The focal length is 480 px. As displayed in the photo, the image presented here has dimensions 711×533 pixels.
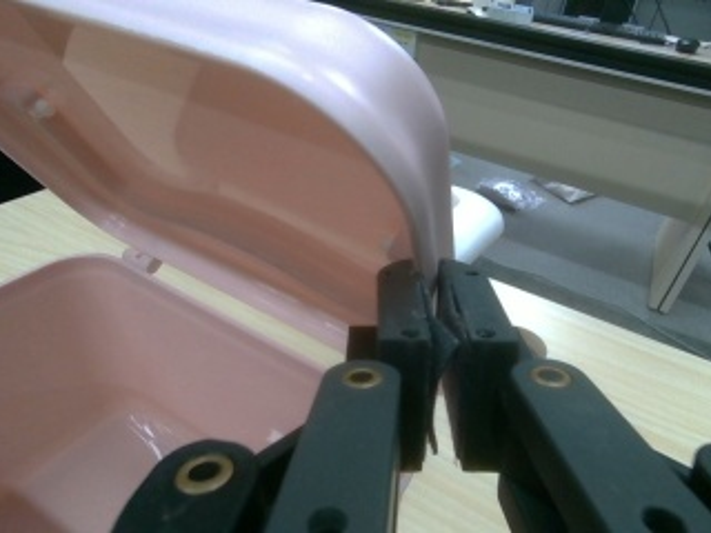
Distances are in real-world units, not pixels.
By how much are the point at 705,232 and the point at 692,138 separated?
0.287 m

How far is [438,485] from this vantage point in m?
0.308

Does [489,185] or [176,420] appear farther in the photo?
[489,185]

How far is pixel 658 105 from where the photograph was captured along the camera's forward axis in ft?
4.317

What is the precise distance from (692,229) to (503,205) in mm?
778

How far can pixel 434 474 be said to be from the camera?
0.315 metres

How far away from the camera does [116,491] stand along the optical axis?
0.955 feet

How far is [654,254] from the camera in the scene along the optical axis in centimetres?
181.9

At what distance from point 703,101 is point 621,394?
49.90 inches

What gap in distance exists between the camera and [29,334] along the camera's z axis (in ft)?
0.863

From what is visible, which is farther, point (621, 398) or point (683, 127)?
point (683, 127)

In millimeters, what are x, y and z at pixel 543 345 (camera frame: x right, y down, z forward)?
(169, 71, 426)

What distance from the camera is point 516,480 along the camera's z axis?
0.235ft

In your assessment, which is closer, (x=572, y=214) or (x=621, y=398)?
(x=621, y=398)

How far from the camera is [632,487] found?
0.048 metres

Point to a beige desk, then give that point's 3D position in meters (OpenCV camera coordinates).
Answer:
[689, 123], at (0.940, -0.403, 1.298)

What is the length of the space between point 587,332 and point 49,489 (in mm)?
435

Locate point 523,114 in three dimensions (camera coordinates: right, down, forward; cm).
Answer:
(53.8, -48.7, 151.6)
